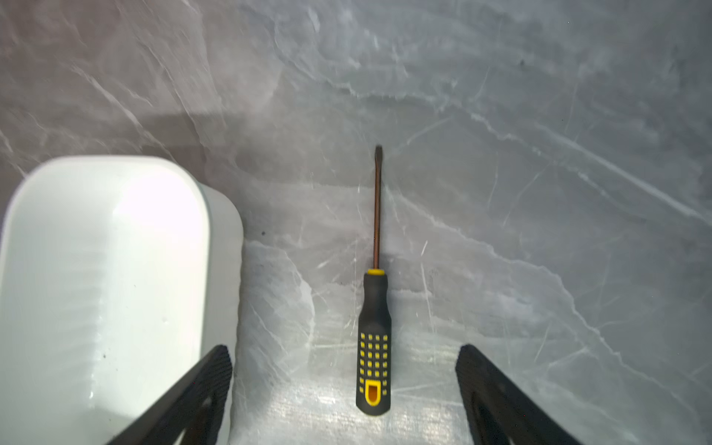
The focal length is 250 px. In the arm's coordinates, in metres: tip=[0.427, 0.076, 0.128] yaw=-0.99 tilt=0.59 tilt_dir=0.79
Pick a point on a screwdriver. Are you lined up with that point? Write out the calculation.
Screwdriver: pixel (374, 317)
Where the gripper would land: (369, 307)
Gap right in the picture ≈ 0.003 m
Gap up in the picture ≈ -0.006 m
Picture right, in the arm's axes = (cos(yaw), sin(yaw)) = (cos(-0.99), sin(-0.99)) = (0.549, -0.836)
Picture up, in the arm's axes = (-sin(yaw), cos(yaw)) = (0.836, 0.549)
Move = gap right × picture right + gap up × picture up = 0.003 × (0.549, -0.836) + (-0.006) × (0.836, 0.549) = (-0.003, -0.006) m
Target = tip + move = (0.427, 0.076) + (-0.003, -0.006) = (0.424, 0.070) m
Distance to move = √((-0.003)² + (-0.006)²) = 0.007 m
Lined up (within 0.02 m)? 0.007 < 0.02, so yes
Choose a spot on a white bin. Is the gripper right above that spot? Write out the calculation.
White bin: pixel (122, 246)
Where the gripper would land: (369, 307)
Gap right in the picture ≈ -0.238 m
Gap up in the picture ≈ 0.042 m
Picture right, in the arm's axes = (cos(yaw), sin(yaw)) = (cos(-0.99), sin(-0.99)) = (0.549, -0.836)
Picture up, in the arm's axes = (-sin(yaw), cos(yaw)) = (0.836, 0.549)
Move = gap right × picture right + gap up × picture up = -0.238 × (0.549, -0.836) + 0.042 × (0.836, 0.549) = (-0.096, 0.222) m
Target = tip + move = (0.427, 0.076) + (-0.096, 0.222) = (0.331, 0.298) m
Distance to move = √((-0.096)² + 0.222²) = 0.242 m
Lined up (within 0.02 m)? 0.242 ≥ 0.02, so no
